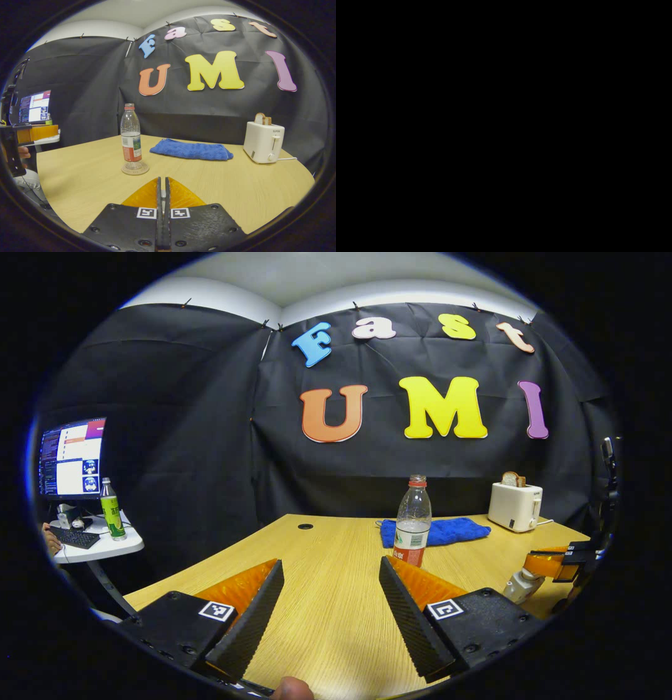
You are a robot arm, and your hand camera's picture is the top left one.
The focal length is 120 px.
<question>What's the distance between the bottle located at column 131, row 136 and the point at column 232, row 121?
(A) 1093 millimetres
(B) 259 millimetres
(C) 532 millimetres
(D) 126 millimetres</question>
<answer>C</answer>
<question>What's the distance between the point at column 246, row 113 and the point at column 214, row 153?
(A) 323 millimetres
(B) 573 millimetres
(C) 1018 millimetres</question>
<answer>A</answer>
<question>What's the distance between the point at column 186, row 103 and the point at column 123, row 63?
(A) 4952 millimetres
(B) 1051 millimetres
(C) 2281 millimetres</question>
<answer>B</answer>
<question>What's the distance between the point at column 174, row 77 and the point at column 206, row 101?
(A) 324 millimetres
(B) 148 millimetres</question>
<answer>A</answer>
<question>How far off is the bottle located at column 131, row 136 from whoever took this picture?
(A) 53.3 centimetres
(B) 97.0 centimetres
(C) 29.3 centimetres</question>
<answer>C</answer>
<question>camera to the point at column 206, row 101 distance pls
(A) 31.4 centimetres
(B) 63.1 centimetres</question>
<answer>B</answer>
